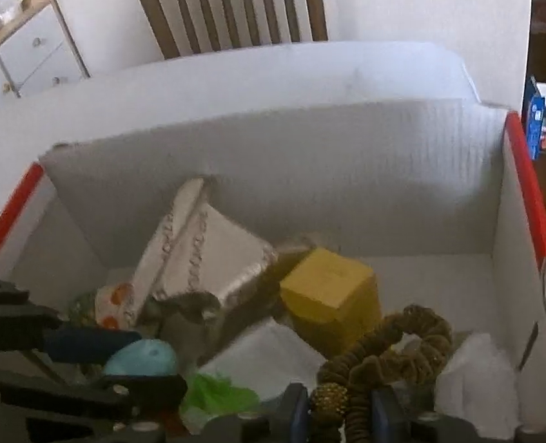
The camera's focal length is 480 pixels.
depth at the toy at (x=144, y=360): 22 centimeters
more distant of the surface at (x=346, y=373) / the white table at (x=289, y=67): The white table at (x=289, y=67)
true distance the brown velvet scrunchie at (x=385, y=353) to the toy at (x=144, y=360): 12 centimeters
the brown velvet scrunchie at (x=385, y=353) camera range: 14 centimeters
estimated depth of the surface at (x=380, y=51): 49 centimeters
